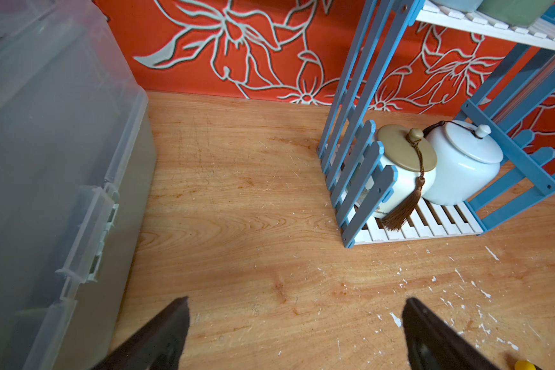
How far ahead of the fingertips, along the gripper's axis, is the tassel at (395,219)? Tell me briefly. 0.220 m.
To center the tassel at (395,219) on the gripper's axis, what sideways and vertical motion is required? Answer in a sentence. It's 0.162 m right and 0.111 m down in the gripper's frame.
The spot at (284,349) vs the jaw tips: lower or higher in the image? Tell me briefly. In the image, the spot at (284,349) appears lower than the jaw tips.
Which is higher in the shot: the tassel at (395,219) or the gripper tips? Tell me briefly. The tassel at (395,219) is higher in the shot.
